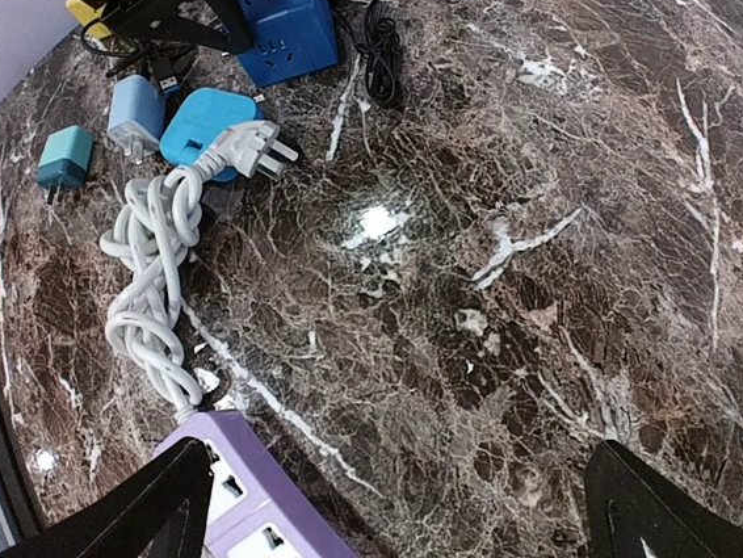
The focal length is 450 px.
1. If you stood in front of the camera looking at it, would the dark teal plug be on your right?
yes
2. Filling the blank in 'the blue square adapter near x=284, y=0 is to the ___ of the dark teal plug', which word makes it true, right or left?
right
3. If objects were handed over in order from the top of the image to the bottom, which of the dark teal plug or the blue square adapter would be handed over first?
the blue square adapter
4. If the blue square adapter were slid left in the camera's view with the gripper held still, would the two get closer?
no
